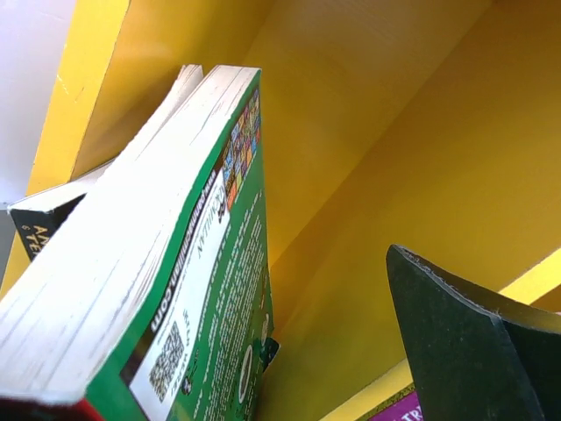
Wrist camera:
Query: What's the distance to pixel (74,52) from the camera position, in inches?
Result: 3.5 in
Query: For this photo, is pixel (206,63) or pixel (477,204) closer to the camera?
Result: Pixel (477,204)
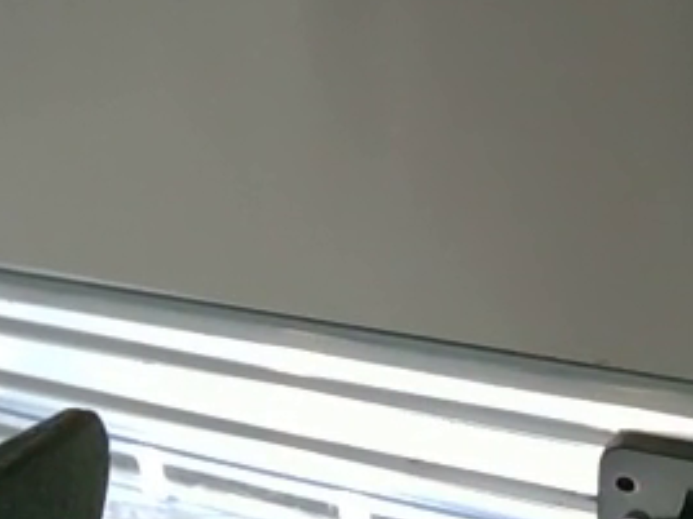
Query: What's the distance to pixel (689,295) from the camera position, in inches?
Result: 12.1 in
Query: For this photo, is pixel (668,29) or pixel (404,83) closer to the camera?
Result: Pixel (668,29)
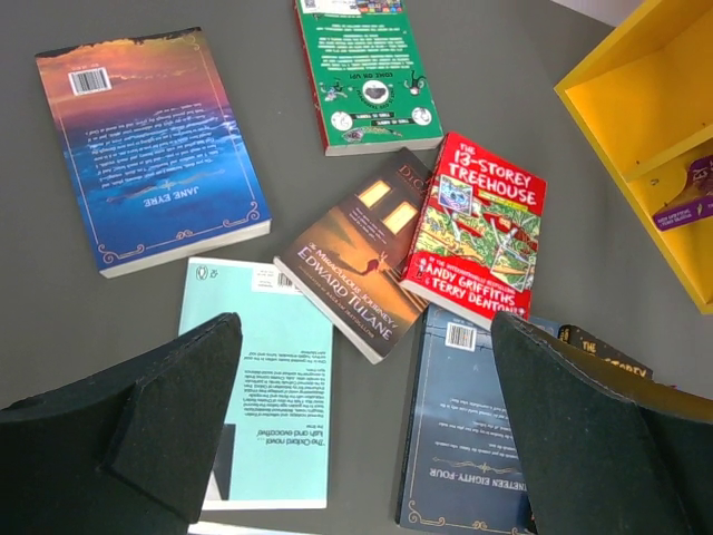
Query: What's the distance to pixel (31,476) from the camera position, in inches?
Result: 2.3 in
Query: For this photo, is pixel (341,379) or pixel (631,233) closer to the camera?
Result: Pixel (341,379)
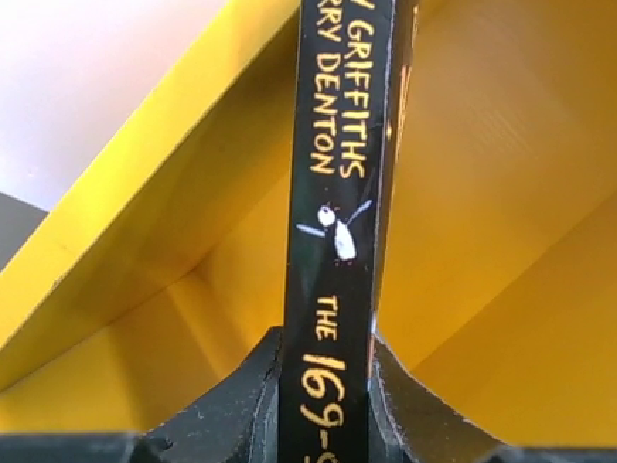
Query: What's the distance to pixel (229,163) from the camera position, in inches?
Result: 7.1 in
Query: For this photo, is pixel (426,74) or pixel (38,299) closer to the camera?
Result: Pixel (38,299)
